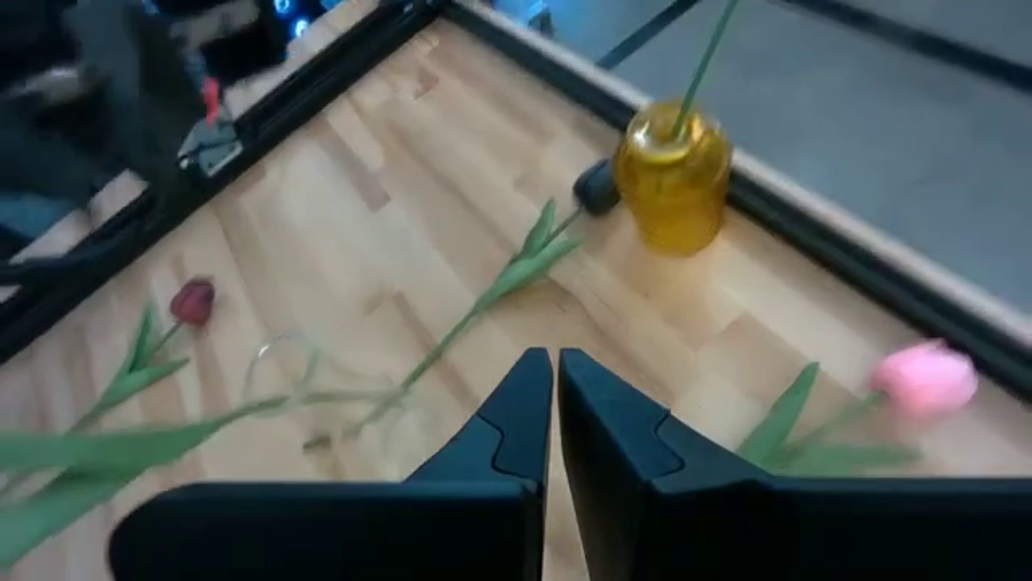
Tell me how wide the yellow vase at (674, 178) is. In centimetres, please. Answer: The yellow vase at (674, 178) has a width of 6.9 cm.
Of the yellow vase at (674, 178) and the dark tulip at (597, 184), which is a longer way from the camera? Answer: Of the yellow vase at (674, 178) and the dark tulip at (597, 184), the one sitting further away is the dark tulip.
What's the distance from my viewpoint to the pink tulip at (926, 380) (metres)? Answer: The range from the camera to the pink tulip at (926, 380) is 0.268 m.
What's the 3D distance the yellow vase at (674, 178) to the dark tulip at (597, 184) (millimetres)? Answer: The direct distance between the yellow vase at (674, 178) and the dark tulip at (597, 184) works out to 92 mm.
